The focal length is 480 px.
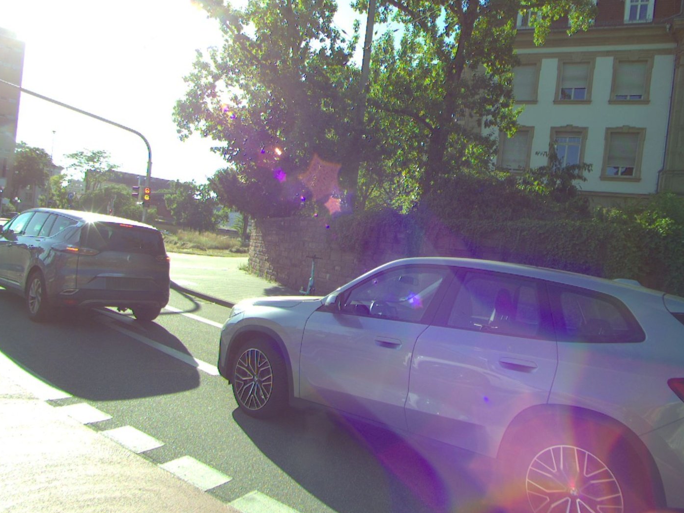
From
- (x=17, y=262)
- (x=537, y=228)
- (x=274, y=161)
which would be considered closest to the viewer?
(x=17, y=262)

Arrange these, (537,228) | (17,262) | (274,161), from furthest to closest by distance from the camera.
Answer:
(274,161)
(537,228)
(17,262)

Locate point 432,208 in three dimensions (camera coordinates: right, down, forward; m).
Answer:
(2.31, -1.17, 12.29)

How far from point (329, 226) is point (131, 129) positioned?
1026 cm

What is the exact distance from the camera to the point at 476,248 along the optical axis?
1092 centimetres

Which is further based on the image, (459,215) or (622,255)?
(459,215)

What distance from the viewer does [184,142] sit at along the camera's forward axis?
606 inches

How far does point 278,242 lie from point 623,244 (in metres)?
12.1

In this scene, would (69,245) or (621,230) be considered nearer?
(69,245)

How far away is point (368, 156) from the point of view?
14691 mm

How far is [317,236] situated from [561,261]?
7953 millimetres

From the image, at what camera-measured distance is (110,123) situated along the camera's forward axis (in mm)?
18913

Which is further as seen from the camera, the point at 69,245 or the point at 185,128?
the point at 185,128

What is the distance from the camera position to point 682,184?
25877 mm

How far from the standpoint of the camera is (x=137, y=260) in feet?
24.4

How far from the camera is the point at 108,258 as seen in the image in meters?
7.10

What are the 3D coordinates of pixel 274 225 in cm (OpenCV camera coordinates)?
(-258, -115, 1875)

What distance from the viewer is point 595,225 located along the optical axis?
9.32 metres

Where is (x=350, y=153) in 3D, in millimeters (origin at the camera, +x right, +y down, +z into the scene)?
(267, -2952, 14475)

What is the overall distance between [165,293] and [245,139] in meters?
13.5

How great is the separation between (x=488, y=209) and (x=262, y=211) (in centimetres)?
1111

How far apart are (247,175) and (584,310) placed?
15.6 m

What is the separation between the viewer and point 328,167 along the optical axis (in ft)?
48.4
